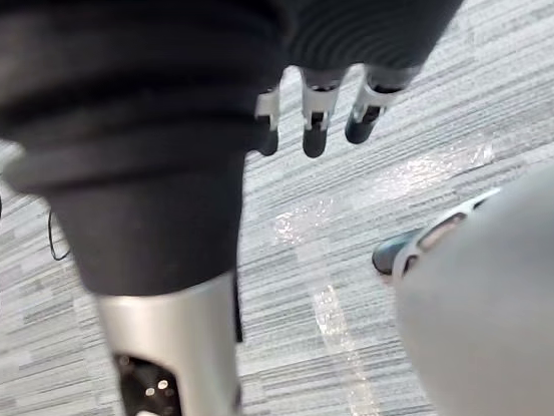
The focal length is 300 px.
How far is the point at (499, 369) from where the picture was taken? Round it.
About 6 in.
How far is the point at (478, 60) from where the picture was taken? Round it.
About 21 in.
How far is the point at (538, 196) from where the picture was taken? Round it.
About 6 in.
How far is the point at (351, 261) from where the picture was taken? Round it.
About 22 in.
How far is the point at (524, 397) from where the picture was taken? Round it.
About 5 in.
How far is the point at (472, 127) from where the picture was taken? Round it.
About 20 in.
